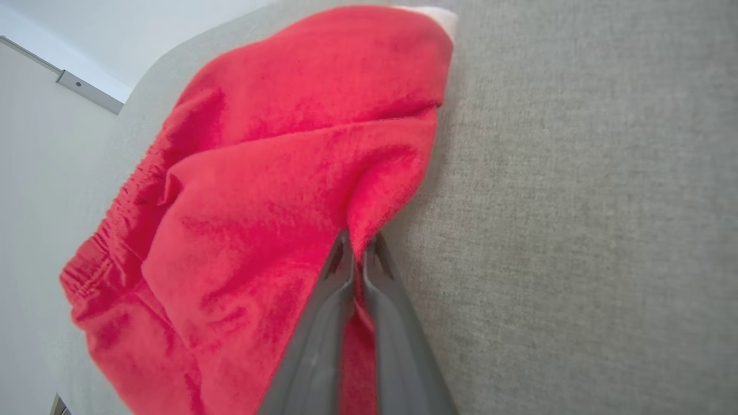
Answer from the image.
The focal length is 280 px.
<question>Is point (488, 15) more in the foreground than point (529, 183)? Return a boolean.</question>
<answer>false</answer>
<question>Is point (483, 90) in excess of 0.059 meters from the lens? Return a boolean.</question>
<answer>true</answer>
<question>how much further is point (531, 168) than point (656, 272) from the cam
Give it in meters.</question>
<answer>0.024 meters</answer>
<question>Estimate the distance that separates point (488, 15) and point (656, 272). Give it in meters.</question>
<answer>0.140 meters</answer>
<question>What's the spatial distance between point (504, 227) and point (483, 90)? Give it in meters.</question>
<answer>0.065 meters</answer>
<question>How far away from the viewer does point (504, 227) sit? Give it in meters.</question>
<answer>0.099 meters</answer>
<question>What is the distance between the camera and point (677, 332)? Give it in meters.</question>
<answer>0.072 meters</answer>
